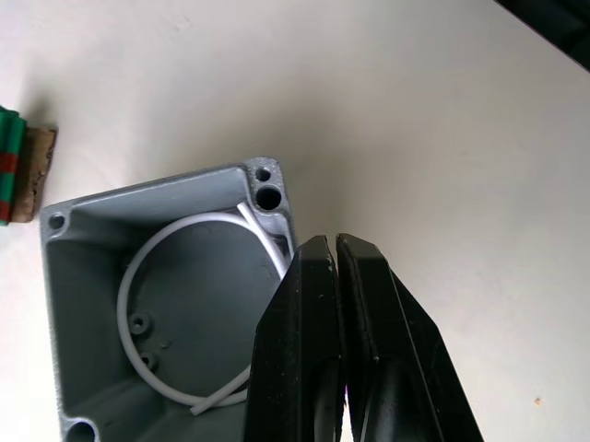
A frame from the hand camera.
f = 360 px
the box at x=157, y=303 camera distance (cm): 13
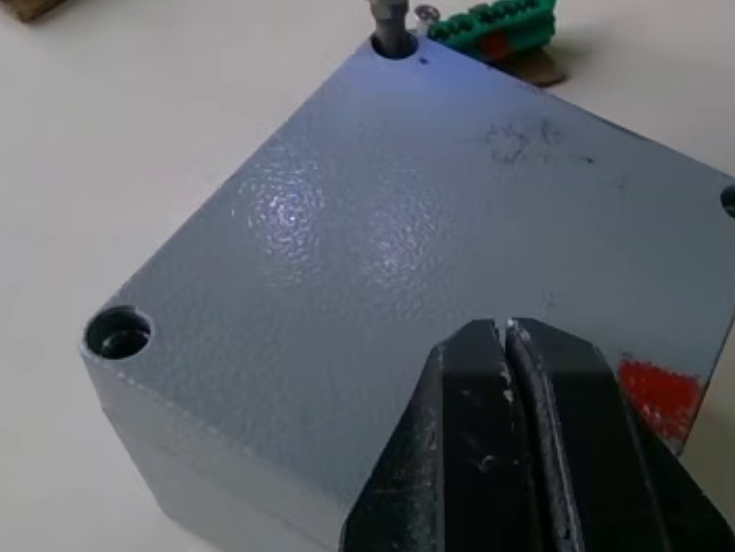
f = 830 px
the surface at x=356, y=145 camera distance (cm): 13
